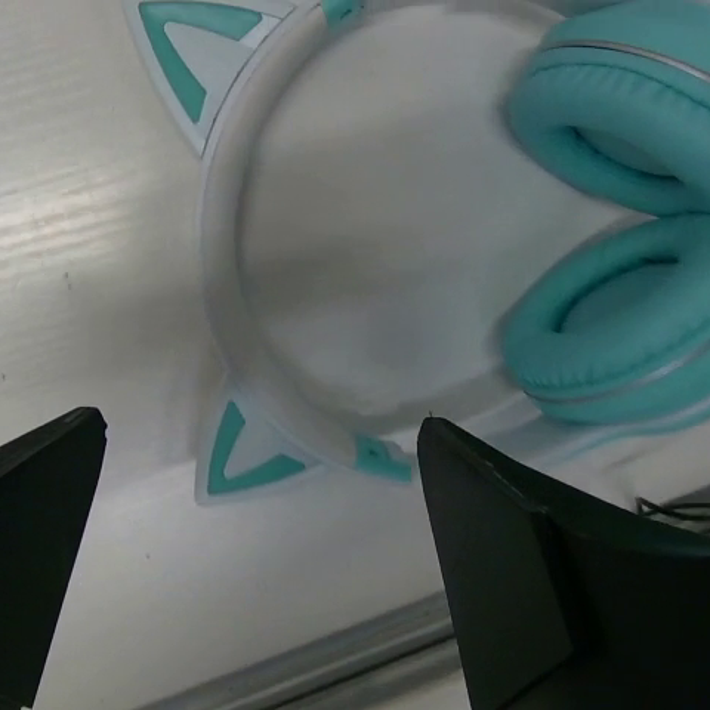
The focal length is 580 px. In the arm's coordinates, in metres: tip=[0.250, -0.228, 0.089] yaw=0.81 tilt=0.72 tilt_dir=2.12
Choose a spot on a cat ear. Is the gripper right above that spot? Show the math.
Cat ear: at (197, 45)
Where the gripper would land: (223, 367)
Offset right in the image ≈ -0.009 m
Offset up in the image ≈ 0.106 m
Image right, in the arm's axes = (cos(yaw), sin(yaw)) = (cos(0.81), sin(0.81)) = (0.689, 0.724)
Image up, in the arm's axes = (-sin(yaw), cos(yaw)) = (-0.724, 0.689)
Move = offset right · image right + offset up · image up = -0.009 · (0.689, 0.724) + 0.106 · (-0.724, 0.689) = (-0.083, 0.067) m
Goal = tip + move = (0.250, -0.228) + (-0.083, 0.067) = (0.167, -0.161) m
Length of the move = √((-0.083)² + 0.067²) = 0.107 m
Lined up (within 0.02 m)? 0.107 ≥ 0.02, so no
